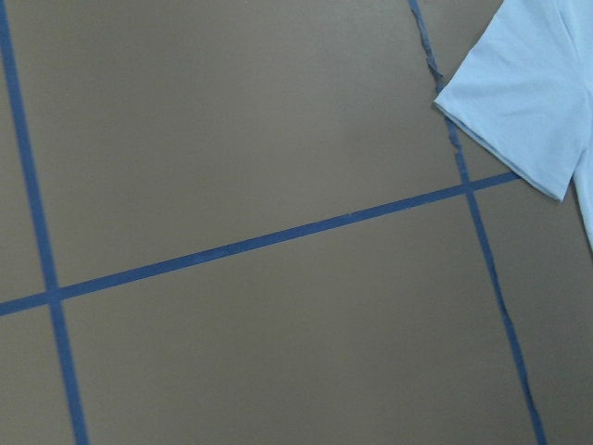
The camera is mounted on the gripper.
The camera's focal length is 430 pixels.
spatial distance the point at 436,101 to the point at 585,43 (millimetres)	218
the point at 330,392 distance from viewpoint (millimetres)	392
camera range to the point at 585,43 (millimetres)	506
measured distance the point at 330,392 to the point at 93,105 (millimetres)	335
